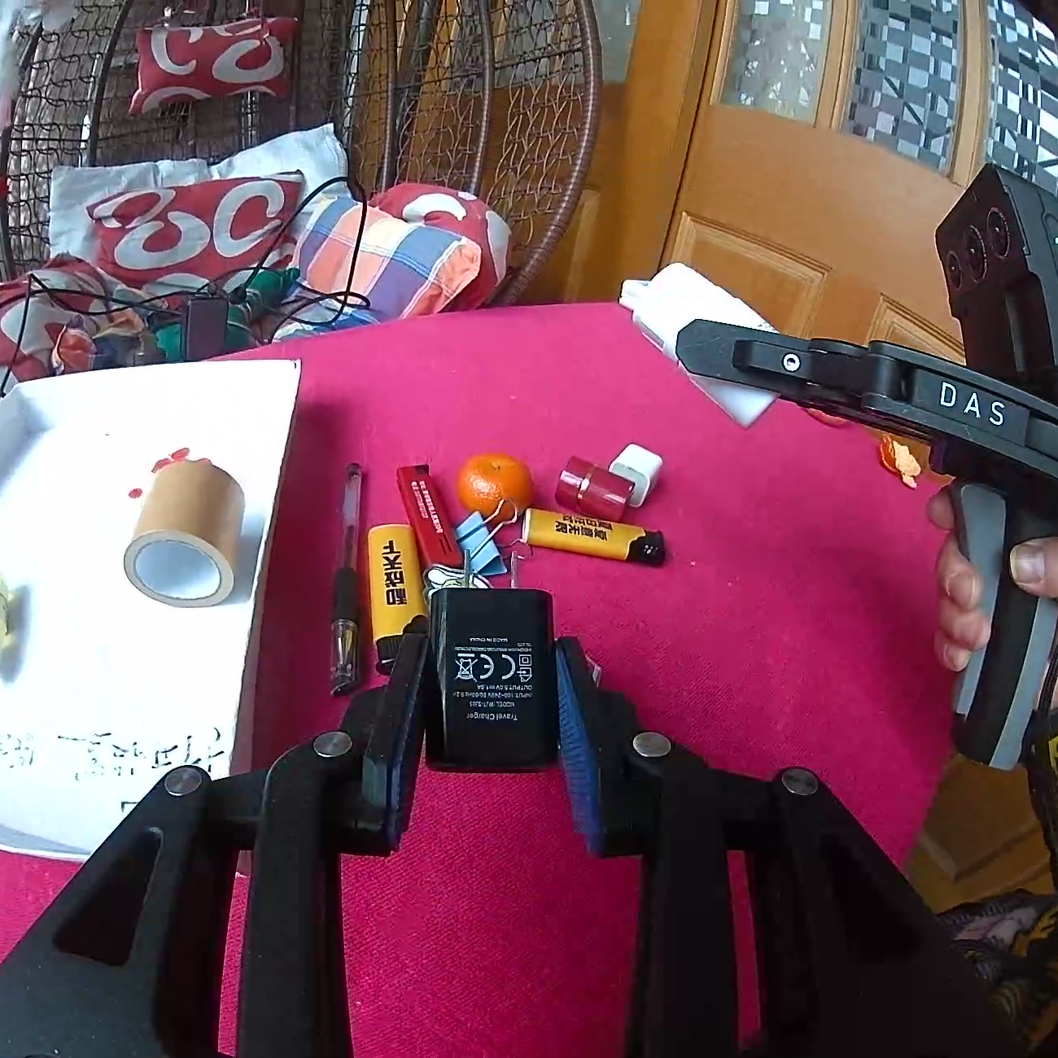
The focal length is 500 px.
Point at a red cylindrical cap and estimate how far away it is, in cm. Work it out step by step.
Pixel: (594, 487)
Opposite edges: (559, 477), (629, 505)
Apparent size = sqrt((629 - 559)^2 + (505 - 477)^2) = 75 px
True size: about 4.1 cm
Distance from the camera = focal length * true size / apparent size = 500 * 4.1 / 75 = 27.3 cm
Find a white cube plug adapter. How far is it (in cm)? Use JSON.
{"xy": [637, 473], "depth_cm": 28.4}
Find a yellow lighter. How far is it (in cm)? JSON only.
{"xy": [393, 591], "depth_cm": 21.0}
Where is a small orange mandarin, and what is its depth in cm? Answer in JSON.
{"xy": [492, 483], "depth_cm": 25.3}
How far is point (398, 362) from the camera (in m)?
0.399
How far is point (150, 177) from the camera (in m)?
0.554
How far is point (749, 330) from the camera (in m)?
0.125
